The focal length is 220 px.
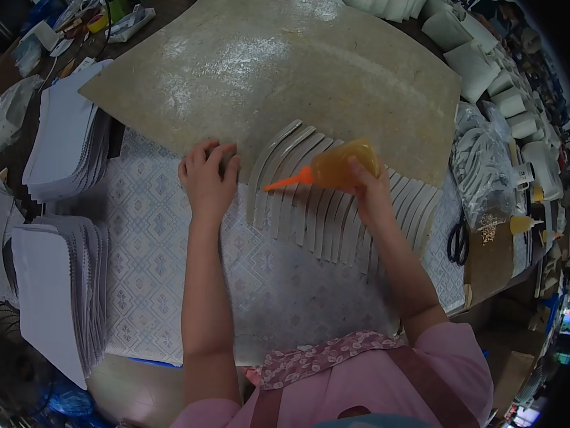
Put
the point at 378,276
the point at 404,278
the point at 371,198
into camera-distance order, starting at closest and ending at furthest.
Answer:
1. the point at 371,198
2. the point at 404,278
3. the point at 378,276

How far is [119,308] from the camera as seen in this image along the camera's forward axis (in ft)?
1.00

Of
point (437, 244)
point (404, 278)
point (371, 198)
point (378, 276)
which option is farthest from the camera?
point (437, 244)

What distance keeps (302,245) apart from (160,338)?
1.053 feet

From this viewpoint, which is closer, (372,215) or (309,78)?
(372,215)

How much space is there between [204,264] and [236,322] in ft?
0.43

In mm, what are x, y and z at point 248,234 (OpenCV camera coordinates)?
(-61, 34, 367)

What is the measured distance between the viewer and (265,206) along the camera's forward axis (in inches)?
14.74

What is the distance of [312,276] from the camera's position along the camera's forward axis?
1.236 feet

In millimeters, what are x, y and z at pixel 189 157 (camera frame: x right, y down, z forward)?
(-156, -96, 332)

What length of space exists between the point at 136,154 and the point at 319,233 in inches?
14.92

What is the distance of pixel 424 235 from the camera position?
0.42 meters

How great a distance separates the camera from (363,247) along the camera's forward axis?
0.40 m

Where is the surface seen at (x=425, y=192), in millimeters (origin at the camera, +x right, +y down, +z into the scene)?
(319, -51, 424)

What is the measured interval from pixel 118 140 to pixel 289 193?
0.36 metres

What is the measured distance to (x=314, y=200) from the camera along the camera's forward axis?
388 mm

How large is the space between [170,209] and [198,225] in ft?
0.29

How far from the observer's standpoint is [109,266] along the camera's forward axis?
0.31m

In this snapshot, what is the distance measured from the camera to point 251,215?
0.37m

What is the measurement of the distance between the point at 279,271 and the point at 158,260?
217 millimetres

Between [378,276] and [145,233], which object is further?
[378,276]

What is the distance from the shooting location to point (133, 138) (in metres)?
0.35

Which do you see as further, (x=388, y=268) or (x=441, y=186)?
(x=441, y=186)
